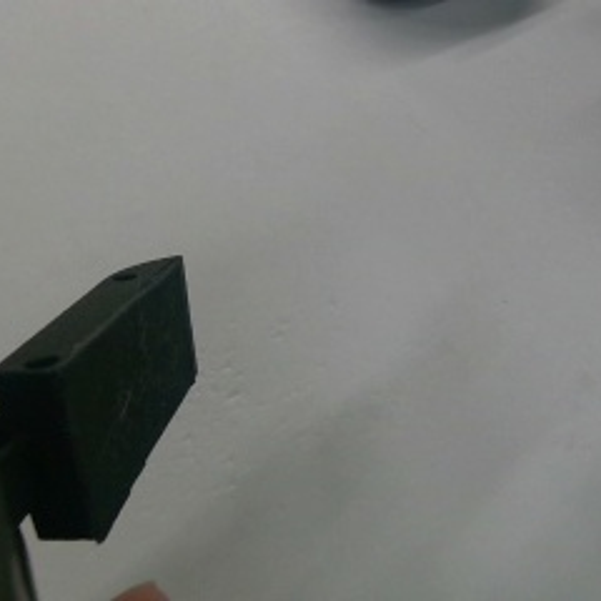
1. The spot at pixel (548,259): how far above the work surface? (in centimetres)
0.0 centimetres.
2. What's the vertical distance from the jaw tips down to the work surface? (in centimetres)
5.2 centimetres.
